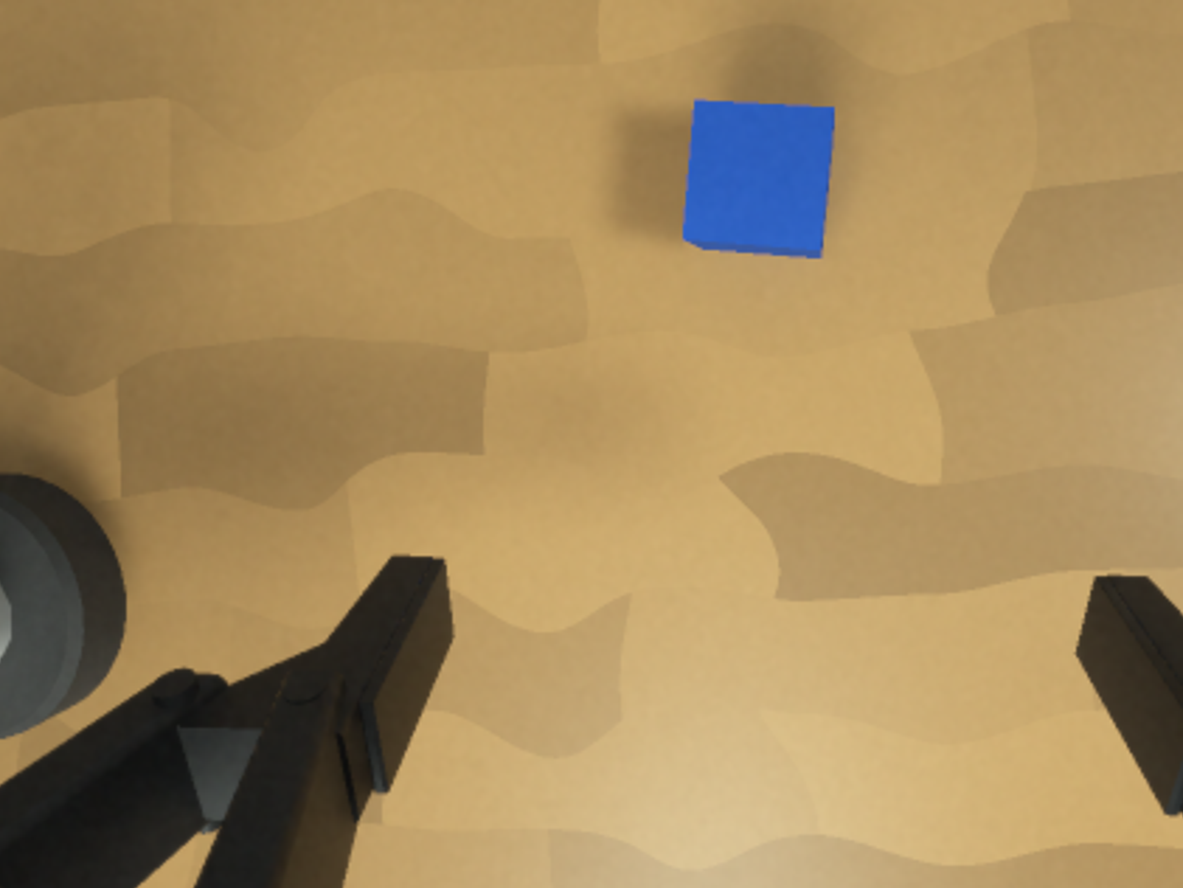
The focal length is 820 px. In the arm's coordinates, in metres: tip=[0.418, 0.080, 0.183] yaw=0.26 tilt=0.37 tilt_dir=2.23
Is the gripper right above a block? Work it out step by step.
Block: at (760, 178)
Spot straight below the gripper: (798, 455)
Offset right in the picture ≈ -0.011 m
Offset up in the picture ≈ 0.079 m
Picture right, in the arm's axes = (cos(yaw), sin(yaw)) = (cos(0.26), sin(0.26)) = (0.966, 0.257)
Picture up, in the arm's axes = (-sin(yaw), cos(yaw)) = (-0.257, 0.966)
Move = offset right · picture right + offset up · picture up = -0.011 · (0.966, 0.257) + 0.079 · (-0.257, 0.966) = (-0.031, 0.073) m
Goal = tip + move = (0.418, 0.080) + (-0.031, 0.073) = (0.387, 0.153) m
Length of the move = √((-0.031)² + 0.073²) = 0.079 m
Lined up (within 0.02 m)? 0.079 ≥ 0.02, so no
